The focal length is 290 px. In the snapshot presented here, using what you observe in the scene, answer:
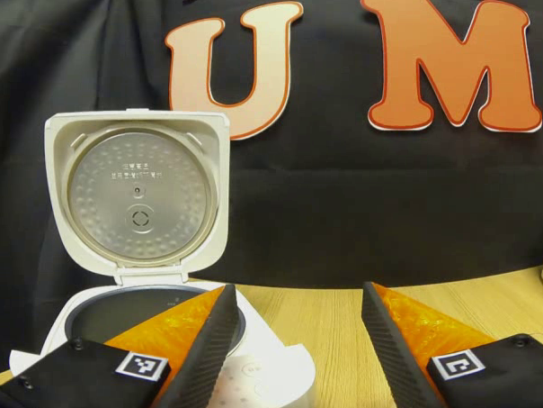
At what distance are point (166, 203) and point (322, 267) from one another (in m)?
0.37

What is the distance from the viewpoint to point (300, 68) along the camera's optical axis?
47.2 cm

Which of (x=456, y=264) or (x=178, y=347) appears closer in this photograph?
(x=178, y=347)

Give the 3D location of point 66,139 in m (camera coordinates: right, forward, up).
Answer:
(-0.250, 0.277, 0.077)

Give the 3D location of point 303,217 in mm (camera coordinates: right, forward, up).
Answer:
(62, 562, -31)

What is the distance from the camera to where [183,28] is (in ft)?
1.76

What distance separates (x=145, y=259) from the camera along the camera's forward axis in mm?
380

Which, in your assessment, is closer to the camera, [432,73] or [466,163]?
[432,73]

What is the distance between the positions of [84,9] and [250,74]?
669 millimetres

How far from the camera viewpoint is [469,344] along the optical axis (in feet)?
0.25

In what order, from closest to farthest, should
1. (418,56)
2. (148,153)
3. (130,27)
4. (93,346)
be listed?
(93,346) → (148,153) → (418,56) → (130,27)

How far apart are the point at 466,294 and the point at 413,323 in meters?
0.56

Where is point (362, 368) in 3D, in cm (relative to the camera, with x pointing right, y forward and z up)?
(13.4, 37.1, -30.2)

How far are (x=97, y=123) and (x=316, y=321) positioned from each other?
52.2 centimetres

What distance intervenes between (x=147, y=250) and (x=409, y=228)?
18.28 inches

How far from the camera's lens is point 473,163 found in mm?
432

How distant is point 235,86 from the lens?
0.53 meters

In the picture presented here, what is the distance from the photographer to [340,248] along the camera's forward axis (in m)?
0.57

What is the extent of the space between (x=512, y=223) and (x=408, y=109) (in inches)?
13.99

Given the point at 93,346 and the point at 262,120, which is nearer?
the point at 93,346

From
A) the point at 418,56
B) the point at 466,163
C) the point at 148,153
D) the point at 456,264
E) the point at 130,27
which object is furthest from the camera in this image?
the point at 130,27

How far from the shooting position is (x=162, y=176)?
0.35 m

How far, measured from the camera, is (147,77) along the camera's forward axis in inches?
24.87
